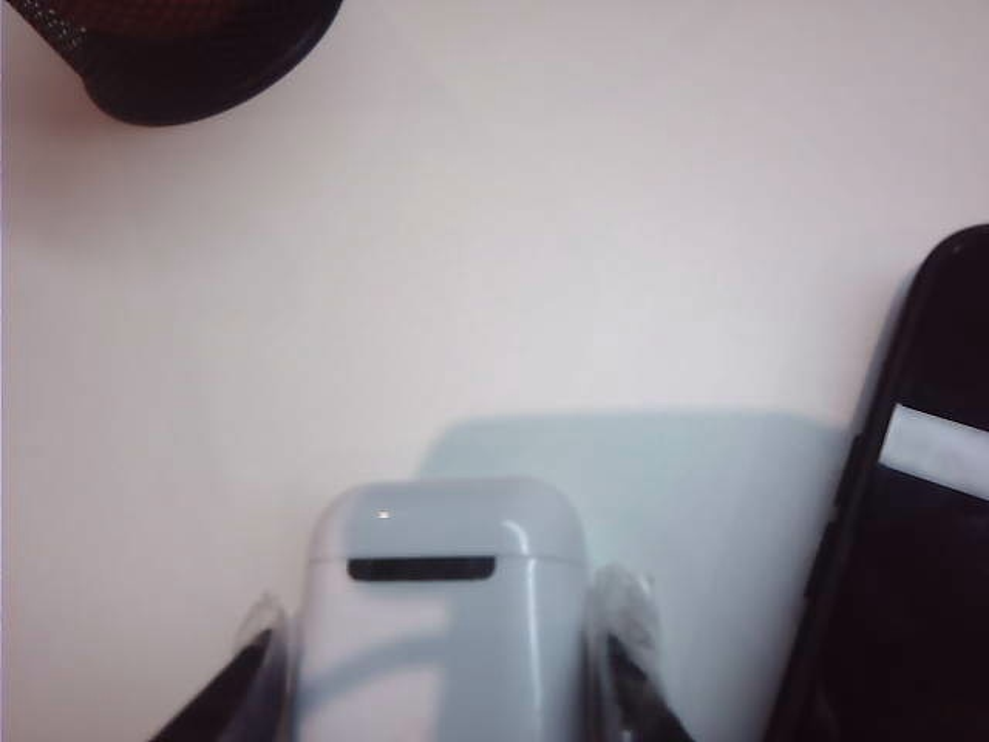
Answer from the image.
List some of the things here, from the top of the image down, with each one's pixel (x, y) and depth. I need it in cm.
black mesh object: [146, 62], 17.8 cm
black smartphone: [892, 643], 9.1 cm

